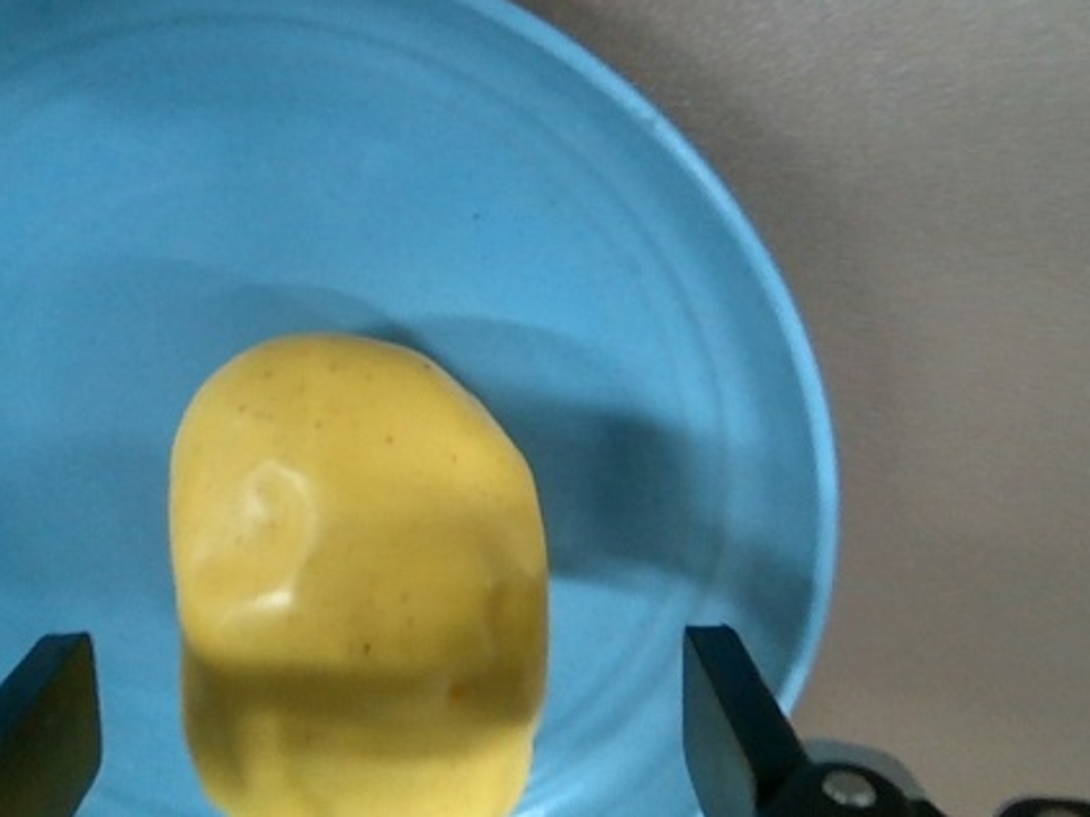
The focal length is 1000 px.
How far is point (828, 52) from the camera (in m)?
0.157
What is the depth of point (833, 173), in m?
0.163
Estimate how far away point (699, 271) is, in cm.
16.1
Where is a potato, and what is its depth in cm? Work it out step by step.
Location: (362, 539)
Opposite edges: (180, 618), (548, 593)
Size in the image = √((548 - 180)² + (618 - 593)²) = 369 px
Actual size ≈ 5.6 cm
Depth = focal length · actual size / size in the image = 1000 · 5.6 / 369 = 15.2 cm
